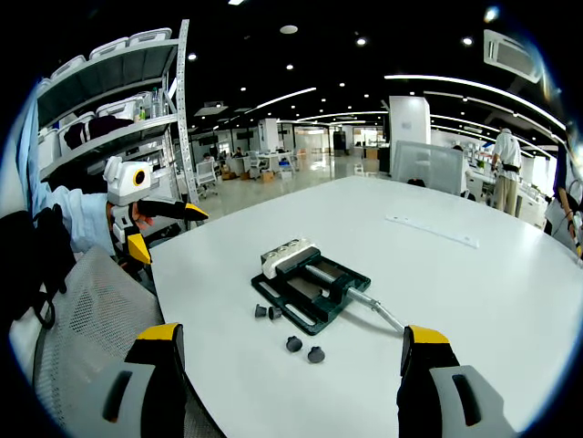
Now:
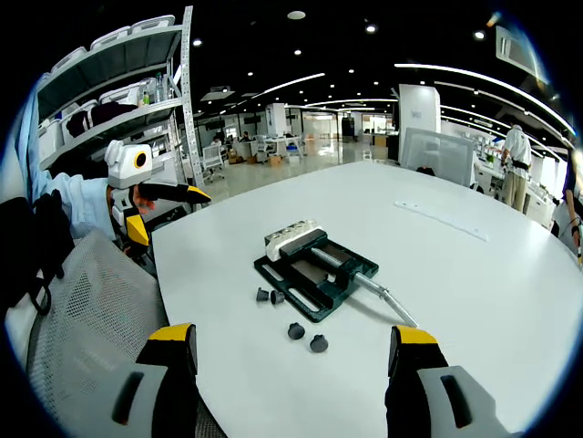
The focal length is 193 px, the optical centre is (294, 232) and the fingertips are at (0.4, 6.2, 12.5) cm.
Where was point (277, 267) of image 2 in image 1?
[273, 284]
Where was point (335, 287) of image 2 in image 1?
[329, 302]
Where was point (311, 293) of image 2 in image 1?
[306, 308]
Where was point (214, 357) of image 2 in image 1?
[215, 369]
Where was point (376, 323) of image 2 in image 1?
[370, 334]
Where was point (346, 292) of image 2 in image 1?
[340, 306]
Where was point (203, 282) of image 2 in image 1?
[202, 299]
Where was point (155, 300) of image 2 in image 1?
[155, 317]
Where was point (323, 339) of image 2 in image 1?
[320, 351]
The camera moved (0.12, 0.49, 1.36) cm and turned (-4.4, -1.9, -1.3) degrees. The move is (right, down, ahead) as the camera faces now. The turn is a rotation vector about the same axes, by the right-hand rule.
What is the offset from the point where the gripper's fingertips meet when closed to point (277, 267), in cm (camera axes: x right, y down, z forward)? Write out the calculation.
Match in image 1: (273, 284)
Lens distortion: small
Corrected for the turn = (273, 284) rotated by (4.4, 1.9, 1.3) degrees = (279, 268)
Shift in x = 279 − 277 = 2 px, too small to triangulate
Depth by eye ≈ 28.7 cm
Right of the camera = (x − centre x) × depth ÷ focal length = (277 − 294) × 28.7 ÷ 193 = -2.5 cm
Down from the camera = (y − centre y) × depth ÷ focal length = (267 − 232) × 28.7 ÷ 193 = 5.2 cm
From the fingertips = (right, down, depth) − fingertips = (-2.5, 5.2, 28.7) − (0.4, 6.2, 12.5) = (-2.9, -1.0, 16.2) cm
Between the fingers? no
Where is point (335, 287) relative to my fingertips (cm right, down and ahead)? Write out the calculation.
Match in image 1: (329, 302)
Lens distortion: small
Corrected for the turn = (329, 302) rotated by (4.4, 1.9, 1.3) degrees = (333, 287)
Shift in x = 333 − 335 = -2 px, too small to triangulate
Depth by eye ≈ 22.4 cm
Right of the camera ≈ 5.1 cm
Down from the camera ≈ 6.7 cm
From the fingertips = (right, down, depth) − fingertips = (5.1, 6.7, 22.4) − (0.4, 6.2, 12.5) = (4.7, 0.5, 9.9) cm
Between the fingers? no
